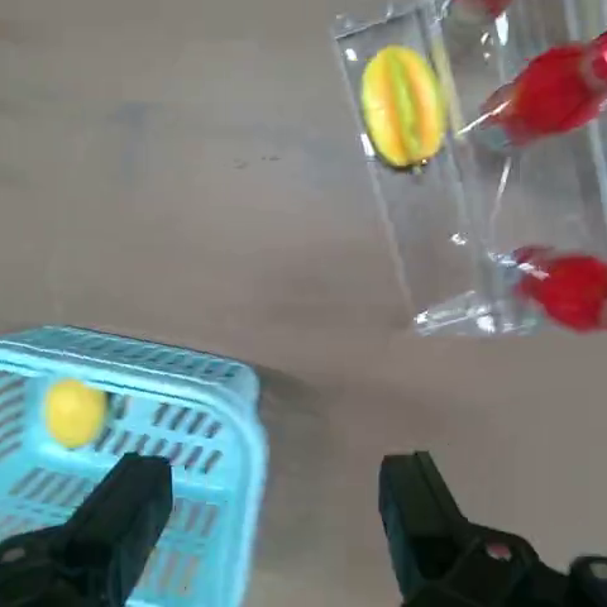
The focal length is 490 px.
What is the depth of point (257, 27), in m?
0.480
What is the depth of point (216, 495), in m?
0.567
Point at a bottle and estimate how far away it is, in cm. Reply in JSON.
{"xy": [577, 287], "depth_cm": 30.3}
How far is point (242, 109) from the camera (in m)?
0.496
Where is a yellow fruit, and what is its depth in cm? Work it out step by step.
Location: (402, 100)
Opposite edges: (385, 47), (420, 162)
Span in pixels = sqrt((420 - 385)^2 + (162 - 47)^2) = 120 px
Real span ≈ 10.5 cm
Depth = focal length * real span / span in pixels = 490 * 10.5 / 120 = 42.9 cm
